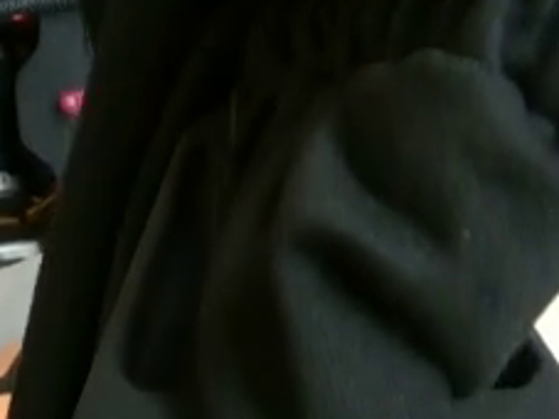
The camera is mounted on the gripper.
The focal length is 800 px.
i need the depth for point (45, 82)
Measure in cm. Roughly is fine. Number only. 82
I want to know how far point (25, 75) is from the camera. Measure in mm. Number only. 825
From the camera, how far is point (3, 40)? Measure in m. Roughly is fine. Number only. 0.84
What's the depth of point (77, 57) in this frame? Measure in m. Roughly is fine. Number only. 0.81
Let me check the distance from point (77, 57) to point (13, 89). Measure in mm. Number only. 89
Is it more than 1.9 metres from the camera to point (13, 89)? nope
